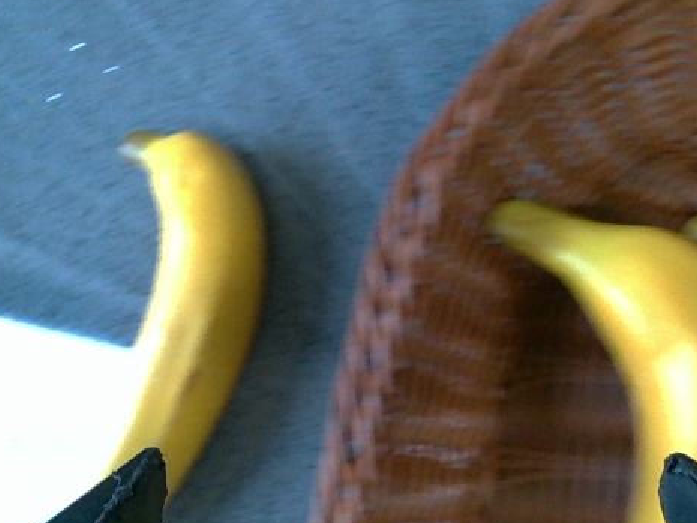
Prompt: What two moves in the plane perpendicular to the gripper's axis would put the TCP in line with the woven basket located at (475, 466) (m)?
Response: 0.029 metres right and 0.069 metres down.

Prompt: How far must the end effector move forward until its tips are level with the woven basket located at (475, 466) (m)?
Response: Roughly 0.075 metres.

